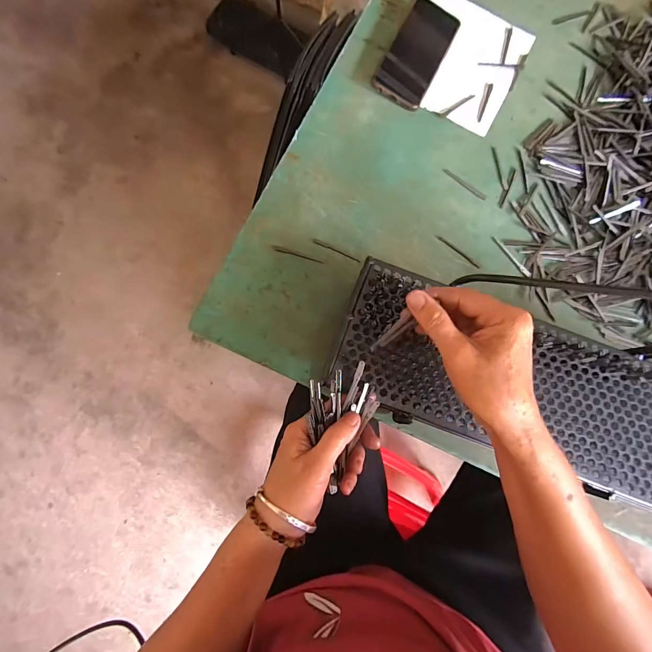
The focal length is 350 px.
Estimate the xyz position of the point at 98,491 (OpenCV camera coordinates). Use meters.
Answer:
(-0.618, 0.449, 0.948)

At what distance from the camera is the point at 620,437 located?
1.149 ft

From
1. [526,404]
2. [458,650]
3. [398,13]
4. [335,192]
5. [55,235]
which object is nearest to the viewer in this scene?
[526,404]

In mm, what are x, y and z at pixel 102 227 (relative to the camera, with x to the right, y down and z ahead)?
(-682, -303, 1073)

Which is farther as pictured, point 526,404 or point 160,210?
point 160,210

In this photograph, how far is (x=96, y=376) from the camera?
3.293 ft

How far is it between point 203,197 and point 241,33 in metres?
0.557

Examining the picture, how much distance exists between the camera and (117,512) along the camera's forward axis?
94.3 centimetres

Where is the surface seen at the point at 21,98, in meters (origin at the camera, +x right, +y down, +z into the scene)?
(-0.990, -0.740, 1.147)

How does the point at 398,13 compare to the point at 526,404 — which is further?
the point at 398,13

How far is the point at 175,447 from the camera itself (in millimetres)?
974

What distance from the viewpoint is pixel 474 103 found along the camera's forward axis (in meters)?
0.501

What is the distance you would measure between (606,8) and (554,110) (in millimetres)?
222

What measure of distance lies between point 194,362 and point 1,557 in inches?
28.35

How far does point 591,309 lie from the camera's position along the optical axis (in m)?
0.444

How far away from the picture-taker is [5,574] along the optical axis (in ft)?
2.996

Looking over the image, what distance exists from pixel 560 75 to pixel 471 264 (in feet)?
1.132

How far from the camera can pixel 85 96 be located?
3.752ft

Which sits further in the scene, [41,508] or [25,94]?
[25,94]

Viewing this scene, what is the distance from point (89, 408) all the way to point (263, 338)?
33.55 inches

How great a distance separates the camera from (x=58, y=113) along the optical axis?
3.785 ft

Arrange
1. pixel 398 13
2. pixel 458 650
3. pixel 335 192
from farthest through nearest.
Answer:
1. pixel 398 13
2. pixel 335 192
3. pixel 458 650

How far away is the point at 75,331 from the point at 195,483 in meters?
0.559
